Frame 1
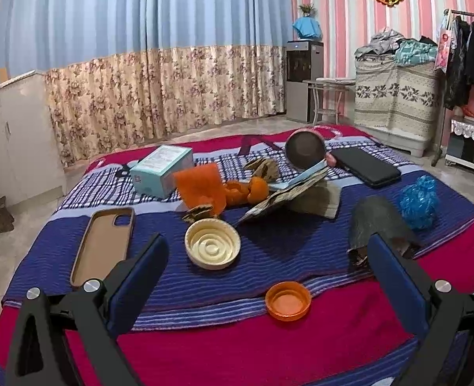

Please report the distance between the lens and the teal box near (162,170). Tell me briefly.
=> 36.8cm or so.
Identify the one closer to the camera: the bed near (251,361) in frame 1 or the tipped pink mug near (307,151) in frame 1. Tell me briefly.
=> The bed, it seems.
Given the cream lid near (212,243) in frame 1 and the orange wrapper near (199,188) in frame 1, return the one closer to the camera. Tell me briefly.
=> Looks like the cream lid.
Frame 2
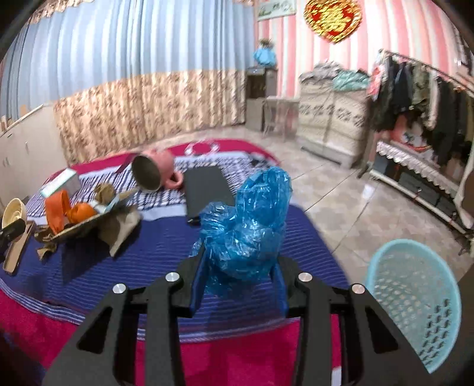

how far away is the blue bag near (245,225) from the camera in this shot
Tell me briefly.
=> Approximately 10.0cm.
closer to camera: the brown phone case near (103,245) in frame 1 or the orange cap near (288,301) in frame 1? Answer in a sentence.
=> The orange cap is nearer the lens.
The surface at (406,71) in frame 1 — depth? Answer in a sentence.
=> Its depth is about 143.1cm.
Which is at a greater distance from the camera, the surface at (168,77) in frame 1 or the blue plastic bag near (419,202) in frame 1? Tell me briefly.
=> Probably the surface at (168,77) in frame 1.
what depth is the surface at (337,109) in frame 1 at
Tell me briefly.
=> About 241.3cm from the camera.
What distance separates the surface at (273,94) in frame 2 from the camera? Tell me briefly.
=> 237.3cm from the camera.
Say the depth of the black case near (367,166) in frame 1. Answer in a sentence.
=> I'd estimate 39.6cm.
